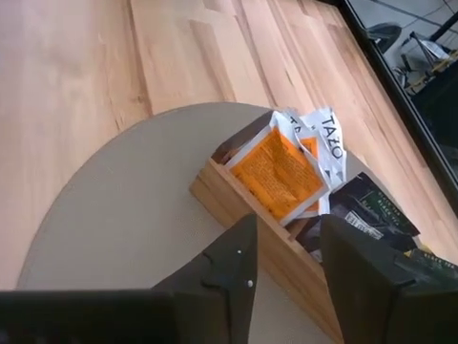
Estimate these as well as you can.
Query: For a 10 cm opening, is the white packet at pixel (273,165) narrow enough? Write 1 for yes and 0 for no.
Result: 1
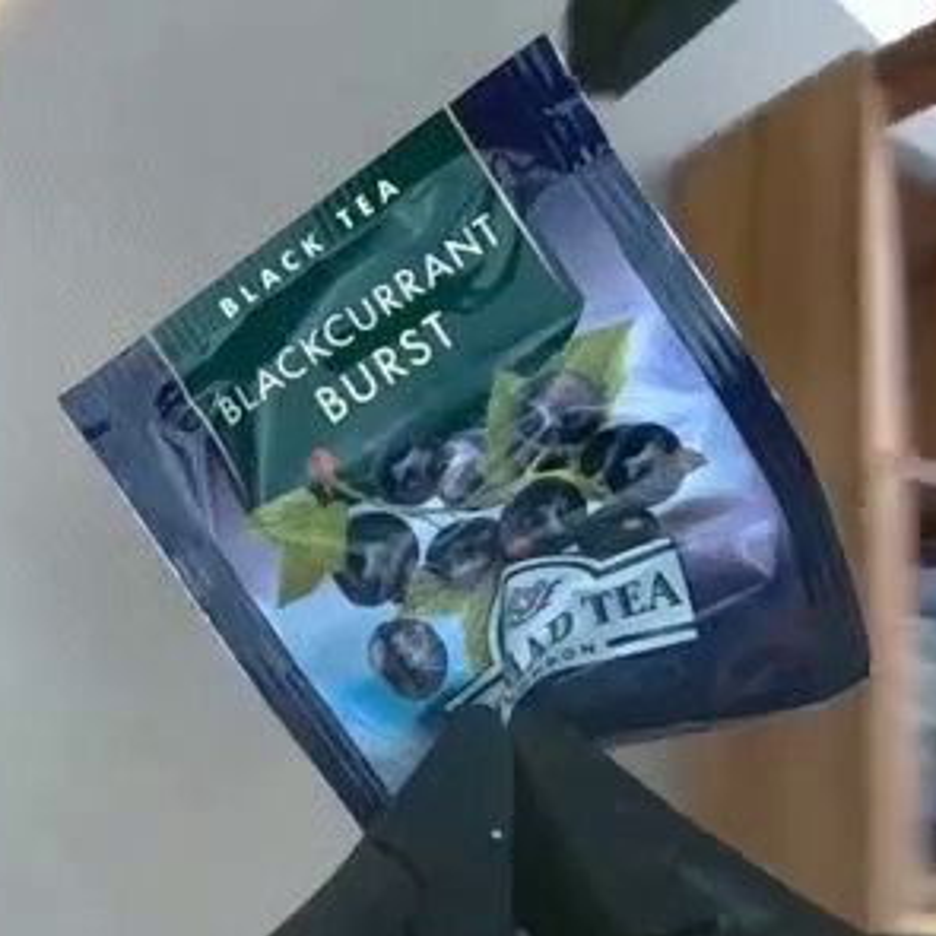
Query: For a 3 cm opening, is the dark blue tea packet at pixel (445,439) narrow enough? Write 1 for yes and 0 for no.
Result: 0
